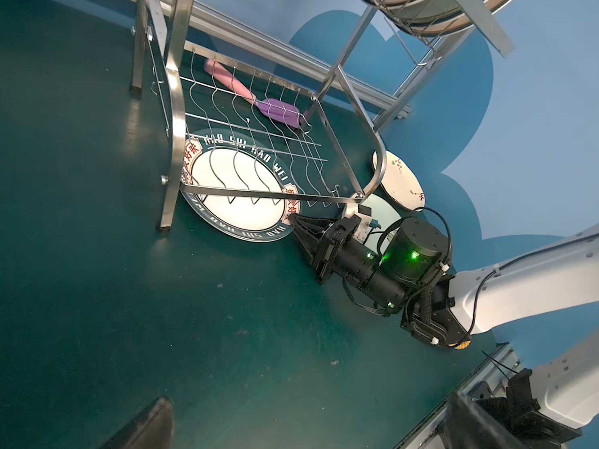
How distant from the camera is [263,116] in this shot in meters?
0.563

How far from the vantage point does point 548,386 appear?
0.328m

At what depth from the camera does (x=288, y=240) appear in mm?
431

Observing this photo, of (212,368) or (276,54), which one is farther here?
(276,54)

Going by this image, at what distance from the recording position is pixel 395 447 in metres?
0.343

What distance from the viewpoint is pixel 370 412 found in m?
0.350

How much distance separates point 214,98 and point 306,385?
1.541 ft

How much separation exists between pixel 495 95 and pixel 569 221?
329 mm

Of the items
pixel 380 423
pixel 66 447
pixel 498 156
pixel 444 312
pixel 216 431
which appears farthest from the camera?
pixel 498 156

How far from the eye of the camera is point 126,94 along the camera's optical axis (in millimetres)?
413

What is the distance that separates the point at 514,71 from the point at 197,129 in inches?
28.87

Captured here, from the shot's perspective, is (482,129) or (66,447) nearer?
(66,447)

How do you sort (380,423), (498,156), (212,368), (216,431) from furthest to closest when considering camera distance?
(498,156)
(380,423)
(212,368)
(216,431)

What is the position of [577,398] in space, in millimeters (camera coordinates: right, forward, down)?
(341, 298, 197)

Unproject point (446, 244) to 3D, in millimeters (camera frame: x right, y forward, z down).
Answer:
(176, 314, 24)

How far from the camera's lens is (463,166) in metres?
0.743

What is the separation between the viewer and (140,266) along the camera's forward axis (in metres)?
0.302

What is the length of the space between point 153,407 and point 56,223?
295mm

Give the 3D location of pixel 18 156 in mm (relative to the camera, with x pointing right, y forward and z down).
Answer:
(-292, 301, -65)

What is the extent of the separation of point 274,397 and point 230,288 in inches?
5.22

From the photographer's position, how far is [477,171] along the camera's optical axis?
2.354 feet

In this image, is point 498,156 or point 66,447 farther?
point 498,156

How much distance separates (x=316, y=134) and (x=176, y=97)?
427 mm
